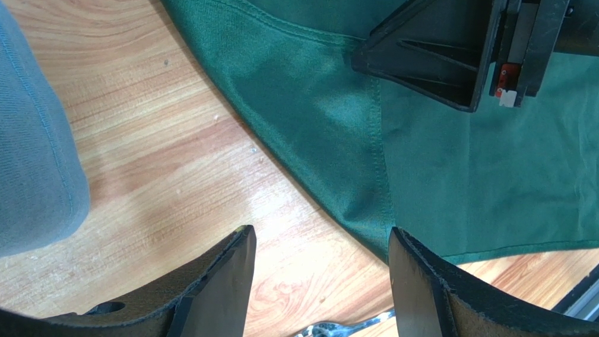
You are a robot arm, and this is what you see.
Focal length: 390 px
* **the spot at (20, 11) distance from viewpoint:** 18.6 cm
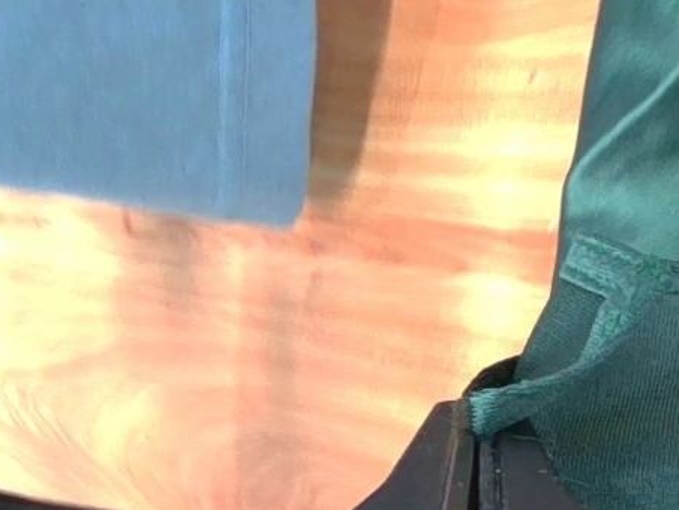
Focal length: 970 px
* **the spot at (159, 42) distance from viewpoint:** 24.3 cm
